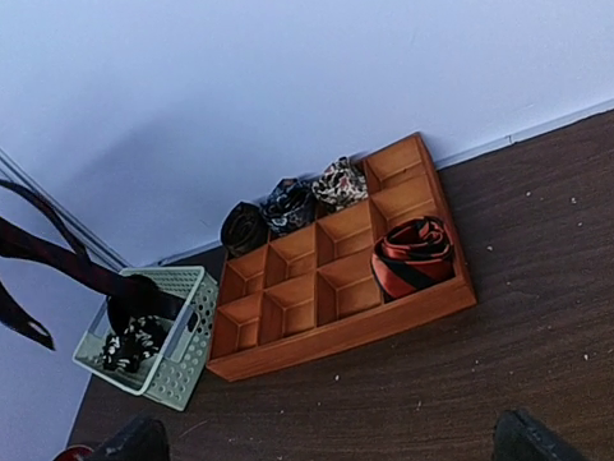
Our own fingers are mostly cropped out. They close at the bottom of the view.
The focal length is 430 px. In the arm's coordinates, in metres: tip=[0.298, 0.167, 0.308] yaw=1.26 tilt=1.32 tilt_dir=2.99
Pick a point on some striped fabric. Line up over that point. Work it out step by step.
Striped fabric: pixel (414, 257)
Where the gripper would land: below the picture
Offset right in the picture ~ -0.033 m
Offset up in the picture ~ 0.248 m
Picture right, in the arm's axes = (cos(yaw), sin(yaw)) = (cos(1.26), sin(1.26)) = (0.306, 0.952)
Picture up, in the arm's axes = (-sin(yaw), cos(yaw)) = (-0.952, 0.306)
Move = offset right * picture right + offset up * picture up = -0.033 * (0.306, 0.952) + 0.248 * (-0.952, 0.306) = (-0.246, 0.044) m
Goal = tip + move = (0.298, 0.167) + (-0.246, 0.044) = (0.052, 0.211) m
Length of the move = sqrt((-0.246)**2 + 0.044**2) = 0.250 m
Already lined up (within 0.02 m)? 0.250 >= 0.02, so no
